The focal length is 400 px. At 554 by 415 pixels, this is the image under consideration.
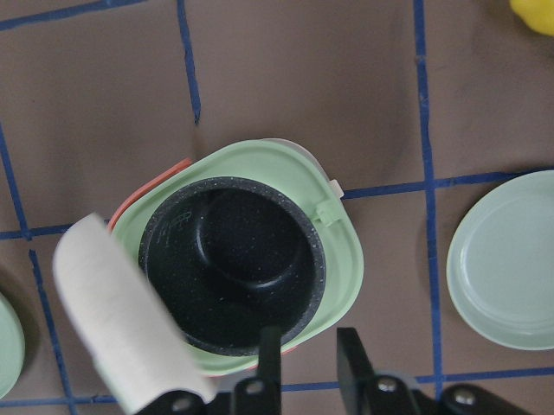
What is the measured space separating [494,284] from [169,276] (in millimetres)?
355

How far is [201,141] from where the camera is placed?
0.45 meters

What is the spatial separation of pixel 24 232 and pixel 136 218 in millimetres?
285

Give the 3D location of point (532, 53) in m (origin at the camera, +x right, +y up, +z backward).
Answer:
(0.254, 0.154, -0.404)

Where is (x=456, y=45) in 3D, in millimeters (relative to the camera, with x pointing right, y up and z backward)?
(179, 164, -409)

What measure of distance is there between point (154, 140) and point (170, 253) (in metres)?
0.16

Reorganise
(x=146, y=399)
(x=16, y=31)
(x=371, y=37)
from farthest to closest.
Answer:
(x=16, y=31), (x=371, y=37), (x=146, y=399)

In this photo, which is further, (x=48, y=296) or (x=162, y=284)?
(x=48, y=296)

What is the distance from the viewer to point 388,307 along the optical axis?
0.48m

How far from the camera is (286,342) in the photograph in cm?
30.5

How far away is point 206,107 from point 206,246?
0.15 m

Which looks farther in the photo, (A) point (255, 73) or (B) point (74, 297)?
(A) point (255, 73)

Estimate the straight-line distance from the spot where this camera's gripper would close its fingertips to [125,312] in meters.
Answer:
0.18

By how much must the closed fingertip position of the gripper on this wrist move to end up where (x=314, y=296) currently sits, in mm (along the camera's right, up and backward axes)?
(13, -7, -133)

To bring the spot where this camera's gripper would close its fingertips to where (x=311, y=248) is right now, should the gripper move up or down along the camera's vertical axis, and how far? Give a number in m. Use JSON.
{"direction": "up", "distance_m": 0.029}

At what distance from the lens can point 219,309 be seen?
371 millimetres

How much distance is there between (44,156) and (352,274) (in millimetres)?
394

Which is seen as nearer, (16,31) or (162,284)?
(162,284)

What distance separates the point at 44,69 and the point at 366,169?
0.38 meters

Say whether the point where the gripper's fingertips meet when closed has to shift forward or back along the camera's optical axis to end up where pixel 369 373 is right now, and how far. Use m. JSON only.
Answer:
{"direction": "back", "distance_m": 0.039}

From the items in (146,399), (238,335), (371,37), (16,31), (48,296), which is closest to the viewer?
(146,399)

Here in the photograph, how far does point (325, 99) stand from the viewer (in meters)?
0.43

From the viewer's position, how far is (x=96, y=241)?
0.29 meters

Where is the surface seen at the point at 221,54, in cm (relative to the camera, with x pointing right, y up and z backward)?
(-6.6, 16.2, -43.2)

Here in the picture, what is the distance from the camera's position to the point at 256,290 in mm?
412

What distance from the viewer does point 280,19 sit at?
0.42 m

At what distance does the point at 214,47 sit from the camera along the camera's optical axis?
43.1cm
